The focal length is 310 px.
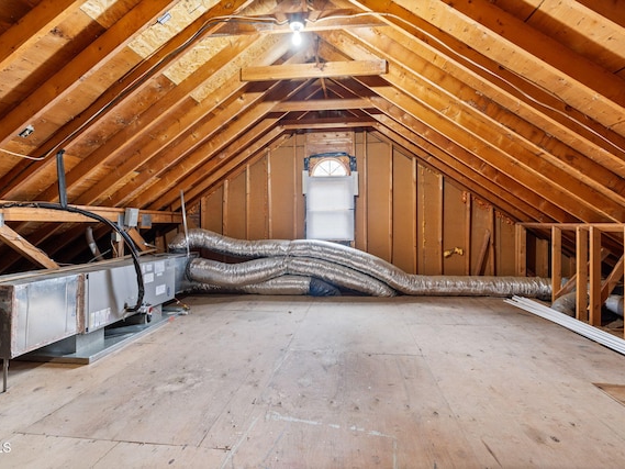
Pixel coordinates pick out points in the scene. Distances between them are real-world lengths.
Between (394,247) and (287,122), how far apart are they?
2.51 metres

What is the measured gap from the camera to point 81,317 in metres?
2.22

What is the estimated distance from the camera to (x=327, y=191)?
4.92m

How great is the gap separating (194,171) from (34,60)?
2.42m

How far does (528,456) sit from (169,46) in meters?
3.03

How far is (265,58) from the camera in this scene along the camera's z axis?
2929mm

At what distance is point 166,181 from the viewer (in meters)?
3.87

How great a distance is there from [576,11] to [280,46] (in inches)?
92.3

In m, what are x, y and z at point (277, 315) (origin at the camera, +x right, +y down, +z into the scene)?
(-0.36, 0.86, 3.26)

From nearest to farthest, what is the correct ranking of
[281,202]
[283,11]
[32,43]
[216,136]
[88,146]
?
[32,43] → [283,11] → [88,146] → [216,136] → [281,202]

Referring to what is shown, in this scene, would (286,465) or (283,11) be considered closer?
(286,465)

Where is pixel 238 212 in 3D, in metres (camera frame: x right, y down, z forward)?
(-1.20, -0.36, 5.13)

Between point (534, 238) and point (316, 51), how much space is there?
412cm

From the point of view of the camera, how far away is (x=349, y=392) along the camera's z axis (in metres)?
1.72

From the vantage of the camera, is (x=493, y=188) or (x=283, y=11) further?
(x=493, y=188)

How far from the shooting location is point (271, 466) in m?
1.21

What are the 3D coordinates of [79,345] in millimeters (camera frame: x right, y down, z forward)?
(-1652, 791, 2268)

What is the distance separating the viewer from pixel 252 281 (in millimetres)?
4136

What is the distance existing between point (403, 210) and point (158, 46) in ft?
12.3

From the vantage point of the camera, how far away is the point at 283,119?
4525 mm

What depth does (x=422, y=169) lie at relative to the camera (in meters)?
4.71

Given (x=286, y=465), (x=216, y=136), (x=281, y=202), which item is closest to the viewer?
(x=286, y=465)
